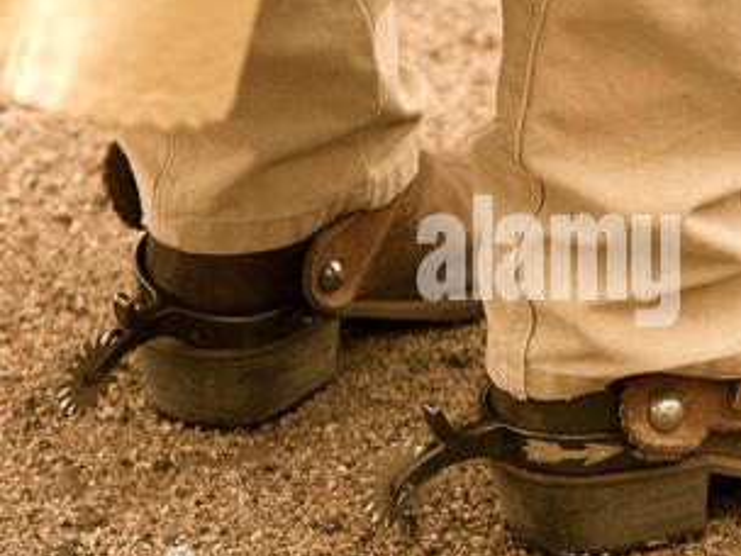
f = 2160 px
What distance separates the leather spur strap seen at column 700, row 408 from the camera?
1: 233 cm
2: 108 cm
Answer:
2
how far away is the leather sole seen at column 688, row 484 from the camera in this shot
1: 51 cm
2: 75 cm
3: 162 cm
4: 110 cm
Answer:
4
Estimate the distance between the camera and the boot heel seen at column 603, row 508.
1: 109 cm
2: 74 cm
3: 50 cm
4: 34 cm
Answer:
1
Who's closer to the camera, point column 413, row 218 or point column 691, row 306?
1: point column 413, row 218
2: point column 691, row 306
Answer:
2
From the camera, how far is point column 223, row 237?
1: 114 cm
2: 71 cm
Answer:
1
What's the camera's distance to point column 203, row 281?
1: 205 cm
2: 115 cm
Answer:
2
